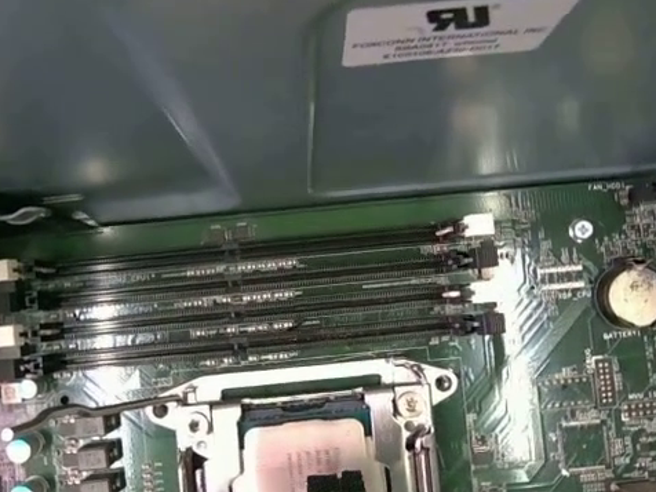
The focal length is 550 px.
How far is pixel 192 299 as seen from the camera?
179mm

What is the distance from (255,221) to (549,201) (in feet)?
0.327

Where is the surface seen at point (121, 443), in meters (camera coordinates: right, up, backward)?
(-0.068, -0.065, -0.174)

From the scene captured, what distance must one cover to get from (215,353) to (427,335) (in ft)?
0.231

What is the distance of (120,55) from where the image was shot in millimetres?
77

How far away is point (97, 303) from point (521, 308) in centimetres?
14.2

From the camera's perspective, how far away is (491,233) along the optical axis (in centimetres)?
17.0

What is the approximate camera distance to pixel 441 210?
18.5cm

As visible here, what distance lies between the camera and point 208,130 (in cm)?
10.9

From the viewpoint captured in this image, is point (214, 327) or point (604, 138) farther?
point (214, 327)

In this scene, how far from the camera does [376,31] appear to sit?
0.248 feet

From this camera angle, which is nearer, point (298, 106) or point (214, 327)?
point (298, 106)

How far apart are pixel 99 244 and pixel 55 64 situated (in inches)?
4.38

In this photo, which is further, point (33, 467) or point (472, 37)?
point (33, 467)

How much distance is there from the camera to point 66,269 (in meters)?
0.177

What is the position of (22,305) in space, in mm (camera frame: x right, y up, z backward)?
(-95, -18, -165)

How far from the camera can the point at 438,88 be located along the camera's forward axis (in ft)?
0.323

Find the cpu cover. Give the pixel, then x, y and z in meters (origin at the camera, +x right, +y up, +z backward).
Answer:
[223,485], at (-0.033, -0.076, -0.167)

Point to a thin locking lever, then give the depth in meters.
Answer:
[108,410], 0.172 meters
